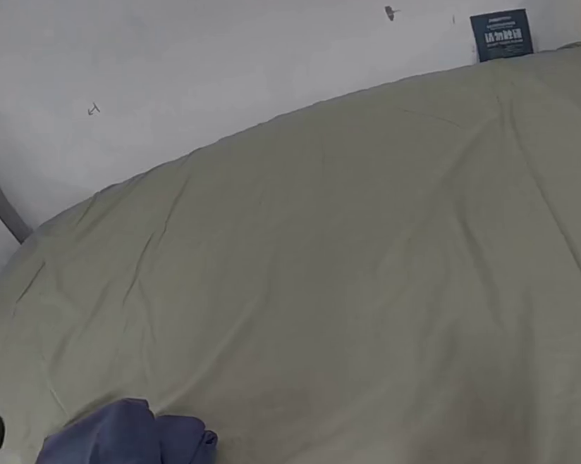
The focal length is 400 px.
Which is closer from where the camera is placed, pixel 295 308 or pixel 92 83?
pixel 295 308

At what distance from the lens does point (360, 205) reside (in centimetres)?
54.2

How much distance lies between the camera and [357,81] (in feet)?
3.73

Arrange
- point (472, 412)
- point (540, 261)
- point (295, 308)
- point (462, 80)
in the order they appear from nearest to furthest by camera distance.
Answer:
point (472, 412) → point (540, 261) → point (295, 308) → point (462, 80)

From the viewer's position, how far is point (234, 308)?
0.47m

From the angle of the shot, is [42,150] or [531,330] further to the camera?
[42,150]

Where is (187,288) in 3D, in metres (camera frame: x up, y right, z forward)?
(-0.075, -0.144, 0.541)

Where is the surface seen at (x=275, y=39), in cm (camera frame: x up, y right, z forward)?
(56.1, -5.1, 109.4)

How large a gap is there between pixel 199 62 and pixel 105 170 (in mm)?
529

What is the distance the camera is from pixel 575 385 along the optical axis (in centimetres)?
23.4

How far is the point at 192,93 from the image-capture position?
1.20m

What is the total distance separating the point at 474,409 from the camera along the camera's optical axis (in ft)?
0.84

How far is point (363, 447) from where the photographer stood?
0.878ft

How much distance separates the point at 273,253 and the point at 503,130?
40.5cm

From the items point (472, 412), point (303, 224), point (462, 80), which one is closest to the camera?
point (472, 412)

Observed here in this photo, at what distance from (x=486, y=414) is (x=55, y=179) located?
5.260 ft

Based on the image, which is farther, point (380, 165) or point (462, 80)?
point (462, 80)

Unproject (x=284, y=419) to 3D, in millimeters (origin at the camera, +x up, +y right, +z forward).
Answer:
(-160, -7, 316)

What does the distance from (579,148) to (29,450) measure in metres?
0.85

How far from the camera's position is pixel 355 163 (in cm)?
65.1

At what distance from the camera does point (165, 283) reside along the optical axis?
0.58 metres

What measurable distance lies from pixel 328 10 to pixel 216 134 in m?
0.51

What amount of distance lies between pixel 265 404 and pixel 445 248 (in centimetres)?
24.8
